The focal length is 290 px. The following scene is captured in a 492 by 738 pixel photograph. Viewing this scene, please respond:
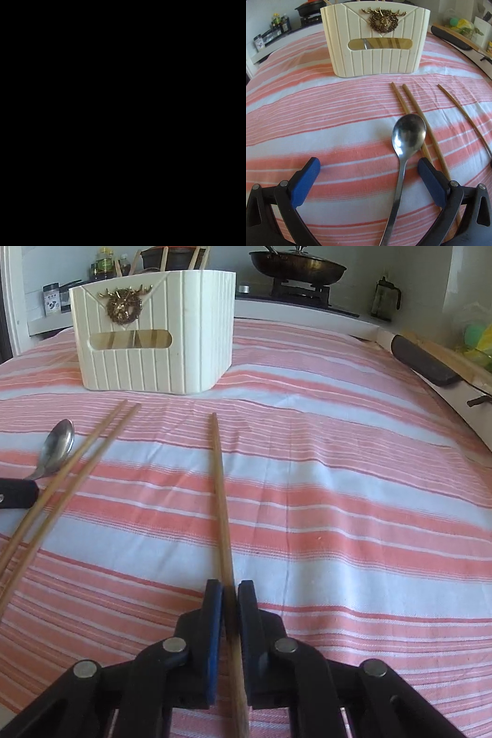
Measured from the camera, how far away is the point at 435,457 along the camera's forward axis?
234mm

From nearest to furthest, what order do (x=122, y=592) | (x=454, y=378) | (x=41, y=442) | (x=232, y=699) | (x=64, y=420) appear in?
1. (x=232, y=699)
2. (x=122, y=592)
3. (x=64, y=420)
4. (x=41, y=442)
5. (x=454, y=378)

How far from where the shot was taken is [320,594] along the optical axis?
126 mm

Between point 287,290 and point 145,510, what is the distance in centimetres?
91.2

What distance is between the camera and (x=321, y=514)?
165 mm

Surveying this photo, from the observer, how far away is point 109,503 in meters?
0.157

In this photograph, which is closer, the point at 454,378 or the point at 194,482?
the point at 194,482

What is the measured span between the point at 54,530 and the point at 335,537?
0.522 ft

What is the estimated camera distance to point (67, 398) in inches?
10.28

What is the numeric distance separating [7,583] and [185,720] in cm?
11.4

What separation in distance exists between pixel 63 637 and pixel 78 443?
156mm

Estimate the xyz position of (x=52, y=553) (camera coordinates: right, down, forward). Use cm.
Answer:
(-10.3, 3.1, 12.6)

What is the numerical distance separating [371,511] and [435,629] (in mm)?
83

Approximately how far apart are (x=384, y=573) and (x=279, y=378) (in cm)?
24.9

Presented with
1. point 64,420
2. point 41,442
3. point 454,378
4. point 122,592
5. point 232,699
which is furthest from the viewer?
point 454,378

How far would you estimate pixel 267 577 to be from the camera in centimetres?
13.3

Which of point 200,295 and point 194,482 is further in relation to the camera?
point 200,295

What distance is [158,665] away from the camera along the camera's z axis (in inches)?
2.45

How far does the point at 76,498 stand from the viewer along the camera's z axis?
0.517 feet

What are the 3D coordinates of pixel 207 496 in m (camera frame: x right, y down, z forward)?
(-0.023, 0.002, 0.169)

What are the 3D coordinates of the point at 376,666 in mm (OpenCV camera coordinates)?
(37, 47, 63)

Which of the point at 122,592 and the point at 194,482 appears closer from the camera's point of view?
the point at 122,592

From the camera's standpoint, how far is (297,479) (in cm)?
18.7
